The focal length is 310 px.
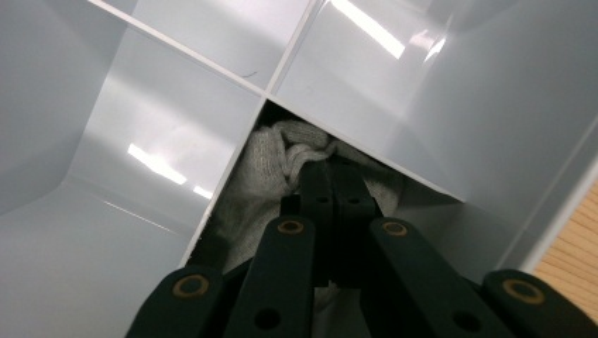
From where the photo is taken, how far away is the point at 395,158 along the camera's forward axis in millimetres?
126

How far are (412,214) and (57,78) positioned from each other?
120 mm

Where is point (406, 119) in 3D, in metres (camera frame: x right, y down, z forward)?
(0.046, -0.021, 0.129)

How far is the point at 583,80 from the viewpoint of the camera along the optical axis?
0.066m

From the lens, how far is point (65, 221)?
0.111 m

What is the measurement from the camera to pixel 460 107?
10.3 centimetres

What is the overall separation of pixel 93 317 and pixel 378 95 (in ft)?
0.407

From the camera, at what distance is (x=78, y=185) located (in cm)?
12.7

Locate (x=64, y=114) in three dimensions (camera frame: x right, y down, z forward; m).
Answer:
(-0.082, -0.019, 0.106)

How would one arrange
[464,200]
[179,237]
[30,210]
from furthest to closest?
1. [179,237]
2. [30,210]
3. [464,200]

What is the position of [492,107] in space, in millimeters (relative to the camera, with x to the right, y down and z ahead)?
(56, -18, 88)

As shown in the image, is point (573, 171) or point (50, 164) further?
point (50, 164)

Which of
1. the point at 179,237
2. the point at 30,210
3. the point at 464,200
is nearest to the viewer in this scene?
the point at 464,200

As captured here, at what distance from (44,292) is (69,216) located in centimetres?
3.8

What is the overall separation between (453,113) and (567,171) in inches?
1.88

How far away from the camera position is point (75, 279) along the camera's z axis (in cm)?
9.3

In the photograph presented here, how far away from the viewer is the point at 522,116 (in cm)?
7.7

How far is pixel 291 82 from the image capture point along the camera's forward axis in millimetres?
124

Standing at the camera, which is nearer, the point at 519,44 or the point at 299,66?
the point at 519,44

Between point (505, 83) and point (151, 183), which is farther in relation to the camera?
point (151, 183)

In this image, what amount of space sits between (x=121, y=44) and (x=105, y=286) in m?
0.088

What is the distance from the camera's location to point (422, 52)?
126 millimetres
